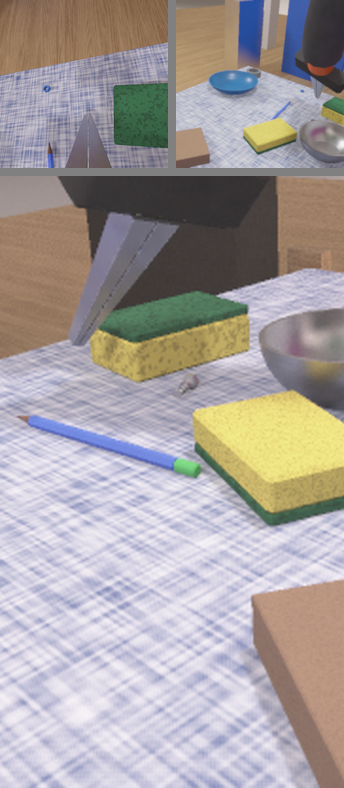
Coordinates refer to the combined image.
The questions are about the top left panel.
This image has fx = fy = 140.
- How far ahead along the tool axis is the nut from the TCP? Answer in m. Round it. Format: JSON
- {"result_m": 0.07}
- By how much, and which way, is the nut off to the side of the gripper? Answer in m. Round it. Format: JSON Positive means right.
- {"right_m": -0.07}
